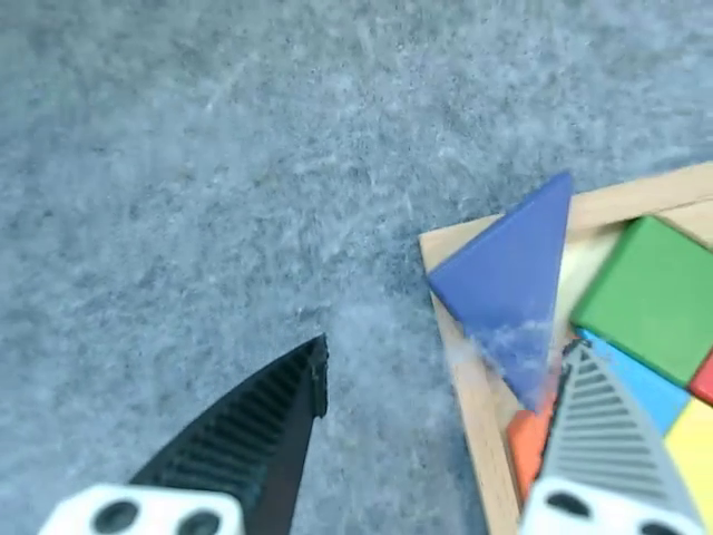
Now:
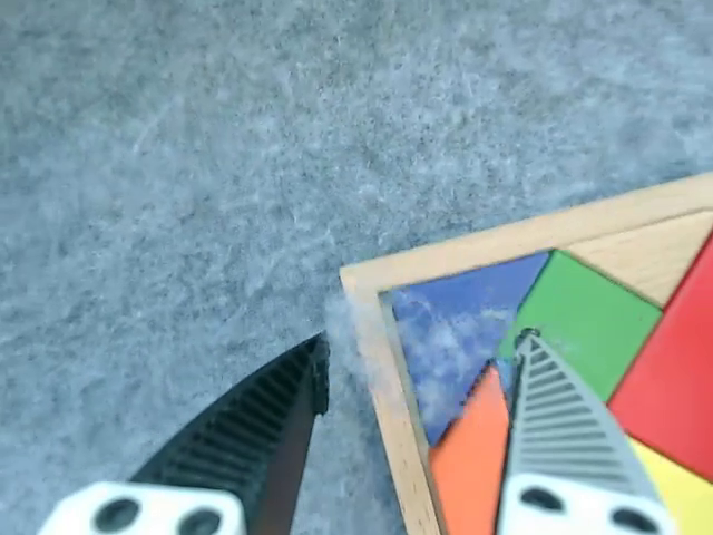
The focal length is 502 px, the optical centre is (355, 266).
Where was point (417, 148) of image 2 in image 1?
[500, 109]
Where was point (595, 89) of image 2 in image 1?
[695, 46]
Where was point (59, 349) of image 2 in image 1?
[131, 315]
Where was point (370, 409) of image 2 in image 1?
[446, 380]
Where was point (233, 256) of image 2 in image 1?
[307, 222]
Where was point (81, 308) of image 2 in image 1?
[154, 273]
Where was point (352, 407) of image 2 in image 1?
[428, 377]
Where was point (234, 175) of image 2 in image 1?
[310, 137]
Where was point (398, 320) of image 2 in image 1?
moved
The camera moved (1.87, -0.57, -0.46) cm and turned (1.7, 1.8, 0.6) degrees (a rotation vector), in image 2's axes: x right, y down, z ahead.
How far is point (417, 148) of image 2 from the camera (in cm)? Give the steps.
Match in image 1: (500, 109)
Lens distortion: small
With the camera's turn undone = (500, 109) rotated by (-1.7, -1.8, -0.6) degrees = (480, 125)
Disparity in x = 480 - 417 = 63 px
Pixels from centre = 480 - 355 = 125 px
Depth = (focal length × move right - pixels from centre × move ahead) / disparity = (502 × 1.87 - 125 × (-0.46)) / 63 = (938.74 - (-57.5)) / 63 = 996.24 / 63 = 15.8 cm
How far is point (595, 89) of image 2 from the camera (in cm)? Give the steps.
Match in image 1: (695, 46)
Lens distortion: small
With the camera's turn undone = (695, 46) rotated by (-1.7, -1.8, -0.6) degrees = (666, 64)
Disparity in x = 666 - 595 = 71 px
Pixels from centre = 666 - 355 = 311 px
Depth = (focal length × move right - pixels from centre × move ahead) / disparity = (502 × 1.87 - 311 × (-0.46)) / 71 = (938.74 - (-143.06)) / 71 = 1081.8 / 71 = 15.2 cm
